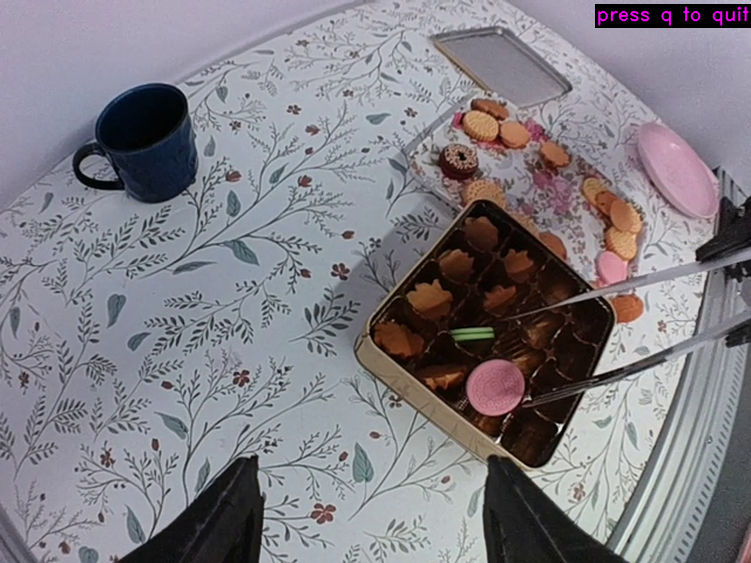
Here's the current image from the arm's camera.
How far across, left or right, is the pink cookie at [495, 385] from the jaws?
Right 3.6 inches

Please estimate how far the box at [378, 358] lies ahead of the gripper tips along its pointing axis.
6.7 inches

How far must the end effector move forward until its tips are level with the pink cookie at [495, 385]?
6.2 inches

